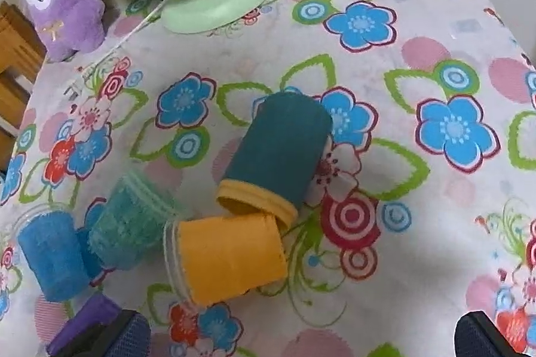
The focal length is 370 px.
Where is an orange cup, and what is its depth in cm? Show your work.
Pixel: (219, 258)
Endpoints: (215, 217), (234, 297)
Size in pixels = sqrt((234 - 215)^2 + (297 - 217)^2) = 82 px
Physical size ≈ 5.9 cm
Depth = focal length * physical size / size in pixels = 370 * 5.9 / 82 = 26.6 cm
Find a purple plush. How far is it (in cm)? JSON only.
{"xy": [63, 7], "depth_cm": 40.5}
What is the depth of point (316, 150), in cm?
29.6
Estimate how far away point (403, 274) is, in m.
0.279
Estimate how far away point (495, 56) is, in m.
0.341
